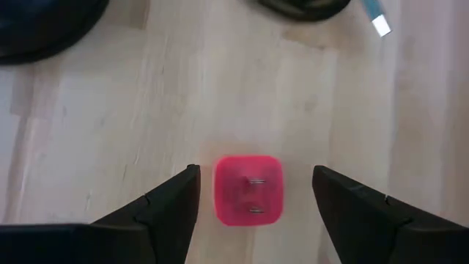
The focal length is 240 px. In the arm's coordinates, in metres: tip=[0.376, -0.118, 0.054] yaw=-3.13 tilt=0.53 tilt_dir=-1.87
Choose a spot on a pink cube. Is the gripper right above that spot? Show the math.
Pink cube: at (249, 188)
Going straight down, the gripper lands at: (256, 175)
Error right in the picture ≈ -0.004 m
Error up in the picture ≈ -0.006 m
Picture right, in the arm's axes = (cos(yaw), sin(yaw)) = (cos(-3.13), sin(-3.13)) = (-1.000, -0.012)
Picture up, in the arm's axes = (-sin(yaw), cos(yaw)) = (0.012, -1.000)
Move = error right × picture right + error up × picture up = -0.004 × (-1.000, -0.012) + (-0.006) × (0.012, -1.000) = (0.004, 0.006) m
New position = tip + move = (0.376, -0.118) + (0.004, 0.006) = (0.380, -0.112) m
Length of the move = √(0.004² + 0.006²) = 0.007 m
Lined up (within 0.02 m)? 0.007 < 0.02, so yes
